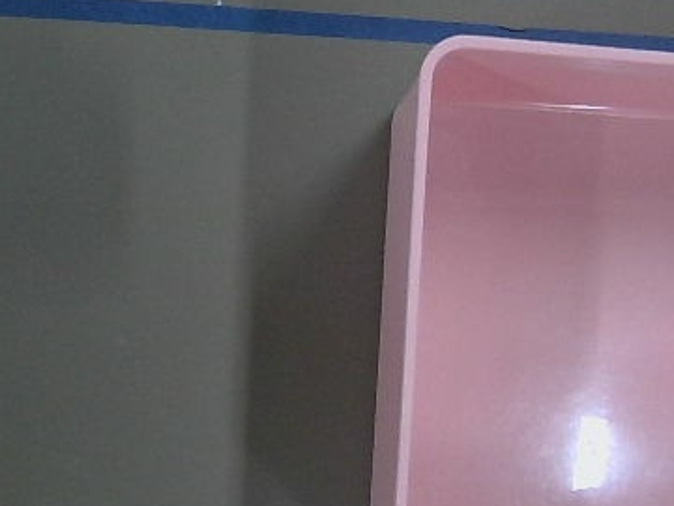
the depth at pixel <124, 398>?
~38.1 cm.
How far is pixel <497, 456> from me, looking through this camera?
~39.9 cm.
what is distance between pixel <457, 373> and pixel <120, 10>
~21.6 cm.
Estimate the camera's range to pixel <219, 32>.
~37.1 cm.
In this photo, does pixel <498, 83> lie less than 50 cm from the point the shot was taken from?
Yes.
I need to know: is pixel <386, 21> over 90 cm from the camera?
No.
